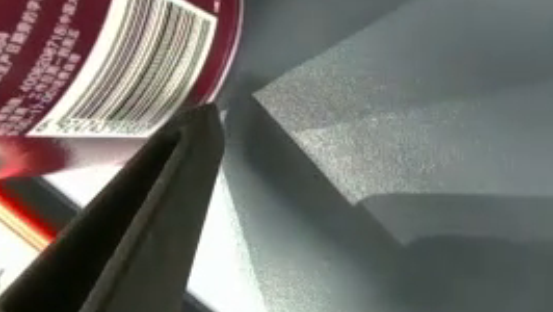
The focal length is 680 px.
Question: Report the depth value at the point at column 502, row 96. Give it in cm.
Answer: 12.8

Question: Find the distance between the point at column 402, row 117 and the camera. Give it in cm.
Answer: 13.2

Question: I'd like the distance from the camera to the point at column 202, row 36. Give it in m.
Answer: 0.125

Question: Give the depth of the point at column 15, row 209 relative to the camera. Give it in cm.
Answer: 16.4

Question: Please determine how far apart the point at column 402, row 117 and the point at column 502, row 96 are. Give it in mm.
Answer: 20

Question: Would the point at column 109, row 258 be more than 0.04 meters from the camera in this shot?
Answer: yes

